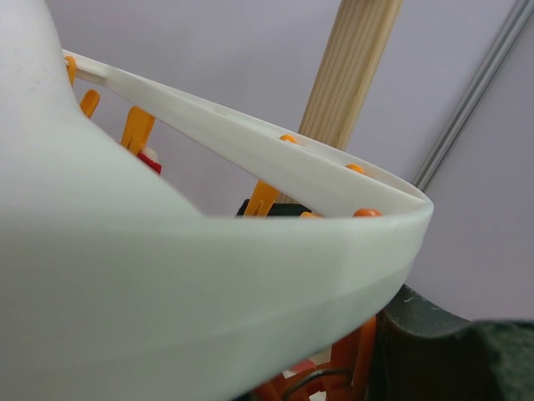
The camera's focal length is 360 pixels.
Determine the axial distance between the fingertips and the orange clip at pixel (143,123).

0.148 m

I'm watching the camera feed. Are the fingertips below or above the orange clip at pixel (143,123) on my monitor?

below

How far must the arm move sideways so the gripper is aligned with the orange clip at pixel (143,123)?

left 0.134 m

